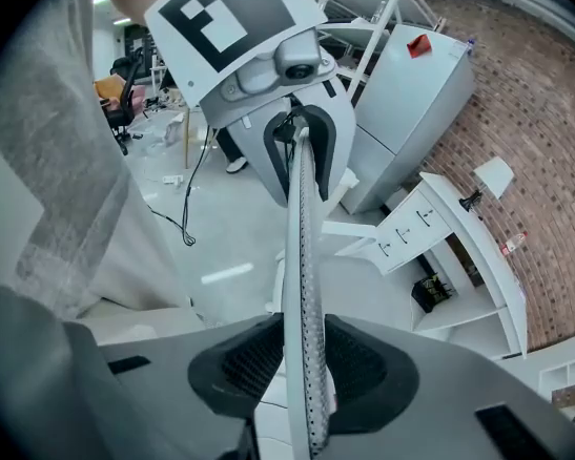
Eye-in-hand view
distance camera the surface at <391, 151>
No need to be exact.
approximately 88 centimeters
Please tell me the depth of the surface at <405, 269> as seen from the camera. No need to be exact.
approximately 118 centimeters
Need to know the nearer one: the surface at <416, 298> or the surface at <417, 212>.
the surface at <417, 212>
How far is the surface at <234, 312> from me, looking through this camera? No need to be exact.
approximately 77 centimeters
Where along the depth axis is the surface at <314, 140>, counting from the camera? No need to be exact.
approximately 14 centimeters
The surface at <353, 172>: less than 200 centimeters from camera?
yes
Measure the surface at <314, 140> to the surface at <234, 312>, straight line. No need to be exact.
approximately 87 centimeters
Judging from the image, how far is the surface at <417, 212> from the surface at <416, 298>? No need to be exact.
approximately 80 centimeters
